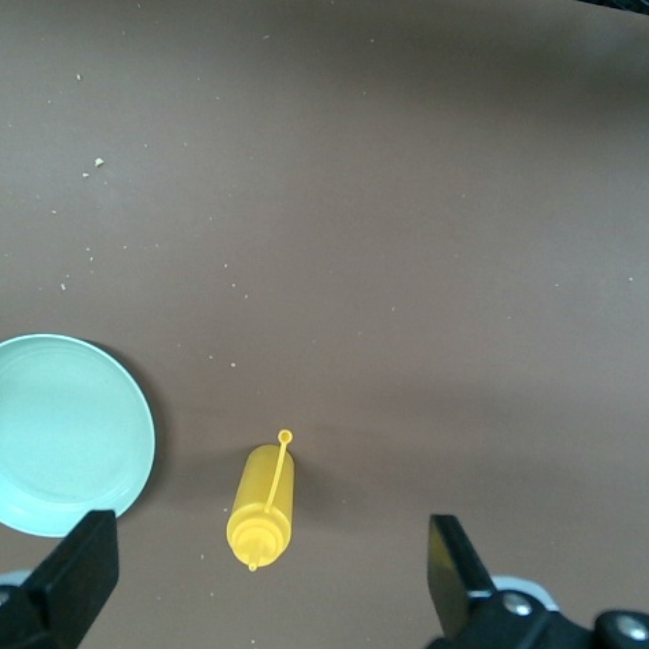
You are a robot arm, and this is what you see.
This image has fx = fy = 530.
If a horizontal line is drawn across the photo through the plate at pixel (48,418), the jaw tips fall below it.
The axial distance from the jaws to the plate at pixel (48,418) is 35.2 centimeters.
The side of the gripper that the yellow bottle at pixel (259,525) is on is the left.
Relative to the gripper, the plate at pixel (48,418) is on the left.
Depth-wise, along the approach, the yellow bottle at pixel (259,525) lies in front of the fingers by 20.7 centimeters.
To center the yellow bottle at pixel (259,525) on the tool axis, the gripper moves 2.6 centimeters left and 10.4 centimeters down.
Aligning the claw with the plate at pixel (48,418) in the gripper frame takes 24.5 centimeters left and 6.6 centimeters down.
